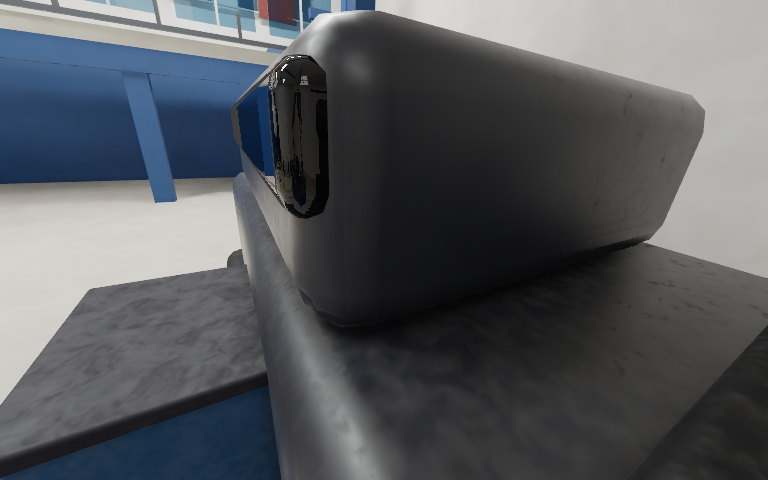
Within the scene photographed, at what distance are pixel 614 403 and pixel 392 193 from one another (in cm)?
42.3

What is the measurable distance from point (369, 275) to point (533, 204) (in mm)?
358

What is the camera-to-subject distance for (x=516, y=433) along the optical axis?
13.49 inches

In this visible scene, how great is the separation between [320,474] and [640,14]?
347.1 centimetres

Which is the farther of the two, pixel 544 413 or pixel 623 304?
pixel 623 304

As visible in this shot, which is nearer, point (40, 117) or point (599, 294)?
point (599, 294)

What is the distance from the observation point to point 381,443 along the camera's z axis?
32.9 cm

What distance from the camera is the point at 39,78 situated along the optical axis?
14.952ft

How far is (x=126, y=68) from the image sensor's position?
11.672ft

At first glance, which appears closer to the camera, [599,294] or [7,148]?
[599,294]

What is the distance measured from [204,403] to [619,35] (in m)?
3.543

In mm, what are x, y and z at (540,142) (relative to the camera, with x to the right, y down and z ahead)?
(275, -172, 494)

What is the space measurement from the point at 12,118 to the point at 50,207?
7.748ft

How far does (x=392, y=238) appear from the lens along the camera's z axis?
0.413 m

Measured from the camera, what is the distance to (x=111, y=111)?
5077 mm

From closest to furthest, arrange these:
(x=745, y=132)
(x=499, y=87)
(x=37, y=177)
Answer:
(x=499, y=87) < (x=745, y=132) < (x=37, y=177)

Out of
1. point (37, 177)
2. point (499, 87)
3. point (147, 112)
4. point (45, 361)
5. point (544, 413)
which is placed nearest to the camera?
point (544, 413)

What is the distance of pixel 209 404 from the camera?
21.21 inches

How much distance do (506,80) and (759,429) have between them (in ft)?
1.670

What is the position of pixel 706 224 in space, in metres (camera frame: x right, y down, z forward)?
(2.350, -0.113, 2.044)

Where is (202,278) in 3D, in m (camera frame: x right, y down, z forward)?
(-0.582, 0.123, 0.899)

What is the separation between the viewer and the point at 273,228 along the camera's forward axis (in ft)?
2.124

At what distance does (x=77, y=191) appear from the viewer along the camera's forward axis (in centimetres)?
456.6
